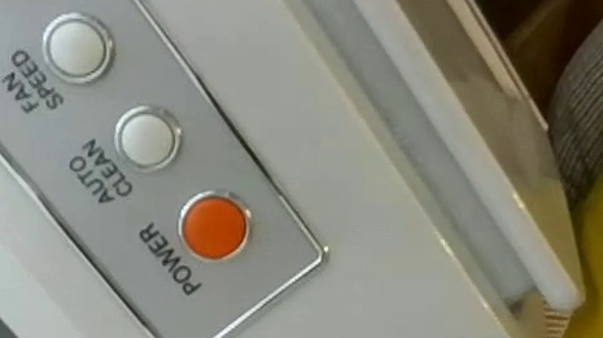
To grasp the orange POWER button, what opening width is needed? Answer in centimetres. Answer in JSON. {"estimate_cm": 1.6}
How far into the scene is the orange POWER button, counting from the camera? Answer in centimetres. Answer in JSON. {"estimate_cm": 23.1}
